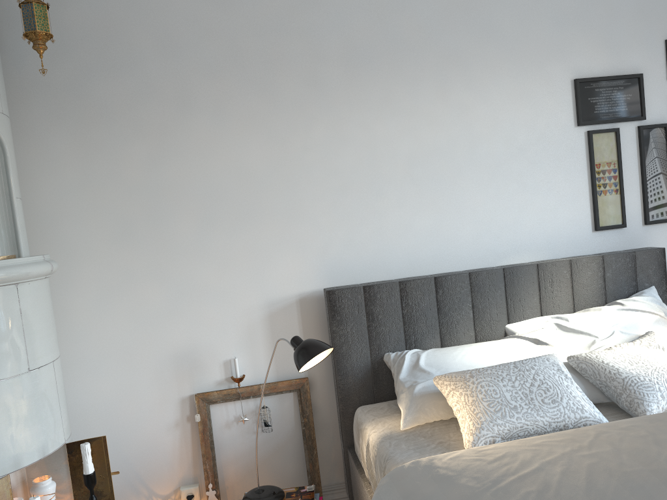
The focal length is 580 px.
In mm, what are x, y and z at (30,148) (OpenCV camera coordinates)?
(-1323, -488, 2519)

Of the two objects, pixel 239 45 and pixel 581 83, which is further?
pixel 581 83

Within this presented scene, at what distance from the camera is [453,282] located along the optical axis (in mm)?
2660

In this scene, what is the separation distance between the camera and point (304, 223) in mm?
2712

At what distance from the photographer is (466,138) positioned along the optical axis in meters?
2.80

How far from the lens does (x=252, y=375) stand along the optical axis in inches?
107

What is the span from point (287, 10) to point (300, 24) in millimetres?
83

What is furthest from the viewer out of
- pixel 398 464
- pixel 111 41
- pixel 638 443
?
pixel 111 41

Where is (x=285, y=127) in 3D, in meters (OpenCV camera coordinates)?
(-0.22, -0.62, 2.67)

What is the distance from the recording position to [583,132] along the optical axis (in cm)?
289

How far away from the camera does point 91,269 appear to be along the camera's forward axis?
8.47 ft

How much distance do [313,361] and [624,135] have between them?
78.0 inches

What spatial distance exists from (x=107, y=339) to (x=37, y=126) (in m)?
0.98

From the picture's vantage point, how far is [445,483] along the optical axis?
1685 mm

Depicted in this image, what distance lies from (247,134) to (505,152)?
1.26m

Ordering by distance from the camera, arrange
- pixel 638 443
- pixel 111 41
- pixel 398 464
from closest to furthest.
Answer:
pixel 638 443 < pixel 398 464 < pixel 111 41

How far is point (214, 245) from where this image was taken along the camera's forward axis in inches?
105

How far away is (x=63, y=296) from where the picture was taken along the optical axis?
8.44 feet

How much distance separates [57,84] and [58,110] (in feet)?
0.37

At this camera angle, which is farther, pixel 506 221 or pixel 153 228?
pixel 506 221

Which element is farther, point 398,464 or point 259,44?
point 259,44

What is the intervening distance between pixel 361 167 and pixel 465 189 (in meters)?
0.52

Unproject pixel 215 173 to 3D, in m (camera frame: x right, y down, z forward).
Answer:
(-0.54, -0.40, 2.64)
